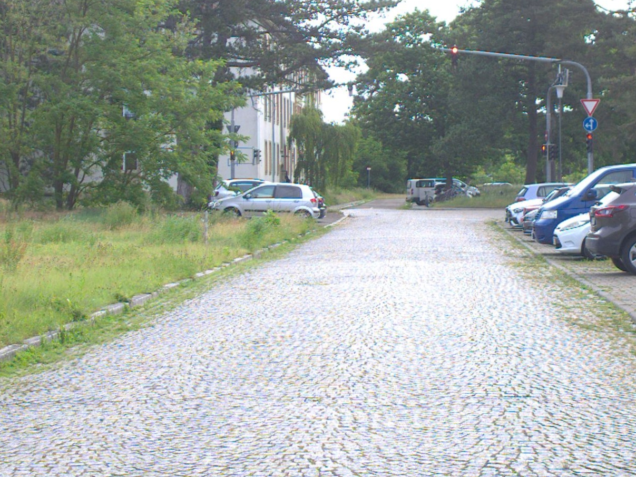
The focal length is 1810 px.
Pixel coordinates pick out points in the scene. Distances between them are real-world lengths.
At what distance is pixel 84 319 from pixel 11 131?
3939 cm

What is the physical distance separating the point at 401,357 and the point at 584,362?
4.97 ft

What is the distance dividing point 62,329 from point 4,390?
4370 mm

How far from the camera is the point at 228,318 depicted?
66.2ft

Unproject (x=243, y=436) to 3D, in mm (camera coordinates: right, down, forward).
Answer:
(-440, 1155, 10595)

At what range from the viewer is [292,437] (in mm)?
10607

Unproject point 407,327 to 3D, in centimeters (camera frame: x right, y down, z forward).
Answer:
(89, 87, 1787)

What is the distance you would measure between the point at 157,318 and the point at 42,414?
28.0 ft

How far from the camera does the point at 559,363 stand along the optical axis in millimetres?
14988

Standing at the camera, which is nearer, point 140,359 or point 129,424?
point 129,424

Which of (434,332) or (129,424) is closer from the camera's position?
(129,424)

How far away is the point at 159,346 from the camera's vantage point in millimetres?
17094

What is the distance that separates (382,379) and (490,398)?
1.23 meters

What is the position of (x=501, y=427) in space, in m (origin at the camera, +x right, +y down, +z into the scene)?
(1.12, 1.15, 11.06)

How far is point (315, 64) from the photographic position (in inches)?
3142

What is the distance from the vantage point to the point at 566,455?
10.0 metres

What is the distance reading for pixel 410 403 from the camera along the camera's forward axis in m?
12.3

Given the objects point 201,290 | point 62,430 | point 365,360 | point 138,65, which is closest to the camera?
point 62,430

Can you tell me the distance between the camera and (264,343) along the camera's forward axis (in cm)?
1687

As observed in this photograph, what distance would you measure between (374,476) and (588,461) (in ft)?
4.39

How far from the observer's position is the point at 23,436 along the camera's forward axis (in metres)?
11.0

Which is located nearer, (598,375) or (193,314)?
(598,375)

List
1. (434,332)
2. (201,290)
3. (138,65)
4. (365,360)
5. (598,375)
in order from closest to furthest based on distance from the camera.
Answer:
(598,375)
(365,360)
(434,332)
(201,290)
(138,65)
